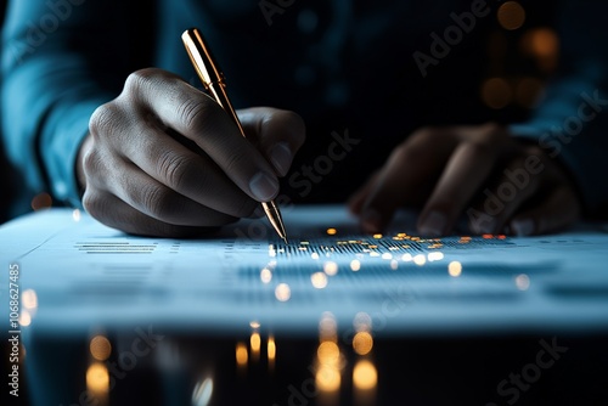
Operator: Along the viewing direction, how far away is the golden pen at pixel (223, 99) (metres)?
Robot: 0.535 metres
